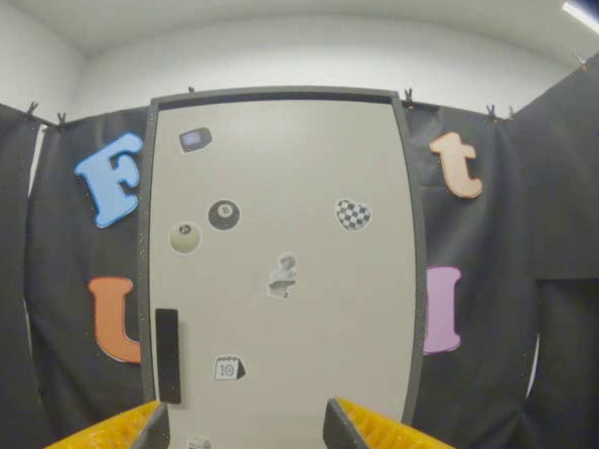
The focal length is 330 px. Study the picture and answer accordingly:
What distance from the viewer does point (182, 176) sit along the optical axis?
1.398 ft

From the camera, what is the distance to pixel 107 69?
1608 millimetres

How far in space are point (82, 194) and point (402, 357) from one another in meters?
1.11

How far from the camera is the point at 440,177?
101.5cm

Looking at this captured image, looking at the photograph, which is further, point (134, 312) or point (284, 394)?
point (134, 312)

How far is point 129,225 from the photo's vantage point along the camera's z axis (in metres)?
0.95

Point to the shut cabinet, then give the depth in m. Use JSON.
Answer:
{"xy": [289, 244], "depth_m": 0.408}

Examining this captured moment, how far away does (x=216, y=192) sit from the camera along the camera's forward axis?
1.381 ft

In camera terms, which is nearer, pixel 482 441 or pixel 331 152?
pixel 331 152

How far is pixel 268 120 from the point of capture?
45.0 centimetres

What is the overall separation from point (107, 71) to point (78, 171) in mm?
1144

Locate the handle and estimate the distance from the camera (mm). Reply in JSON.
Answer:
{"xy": [167, 355], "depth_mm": 352}

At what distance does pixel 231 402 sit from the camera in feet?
1.19

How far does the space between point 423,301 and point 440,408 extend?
0.74m

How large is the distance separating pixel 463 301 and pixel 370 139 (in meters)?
0.73

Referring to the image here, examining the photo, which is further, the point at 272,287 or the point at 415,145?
the point at 415,145

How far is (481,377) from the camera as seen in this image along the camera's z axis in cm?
85.5

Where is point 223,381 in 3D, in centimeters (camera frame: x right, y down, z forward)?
(-9.2, 22.7, 36.7)

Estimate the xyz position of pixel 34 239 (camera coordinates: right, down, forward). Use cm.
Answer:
(-92.6, 1.0, 90.2)
